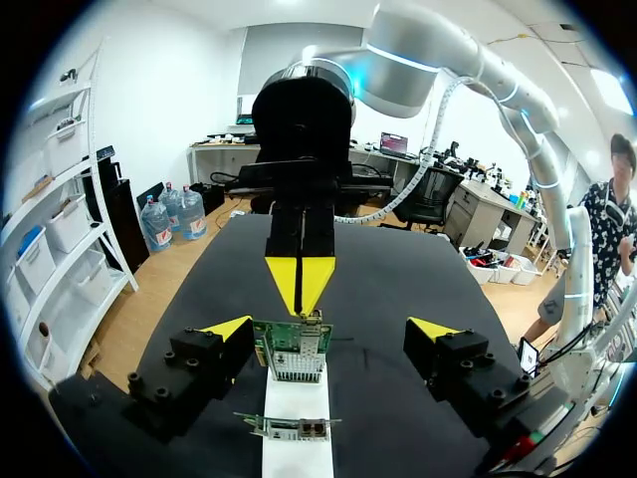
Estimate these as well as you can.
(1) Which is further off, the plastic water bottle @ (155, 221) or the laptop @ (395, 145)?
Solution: The laptop
